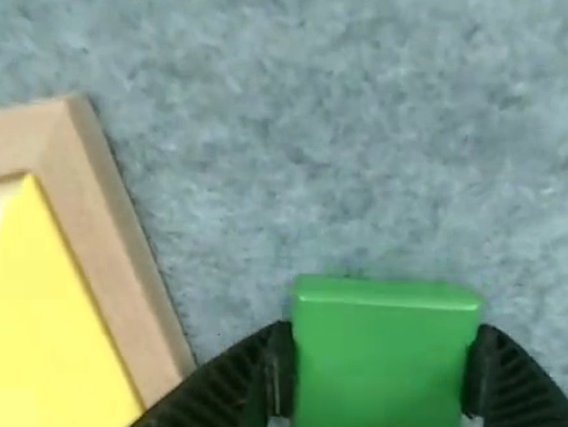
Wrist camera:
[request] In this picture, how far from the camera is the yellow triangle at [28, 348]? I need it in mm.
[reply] around 118 mm
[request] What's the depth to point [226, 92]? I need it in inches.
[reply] around 4.0 in
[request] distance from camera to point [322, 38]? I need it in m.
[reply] around 0.096 m
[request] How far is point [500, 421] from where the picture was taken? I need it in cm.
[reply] around 8.8 cm
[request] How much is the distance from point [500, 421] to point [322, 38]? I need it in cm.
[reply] around 6.8 cm
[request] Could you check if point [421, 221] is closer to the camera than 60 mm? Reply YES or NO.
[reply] NO
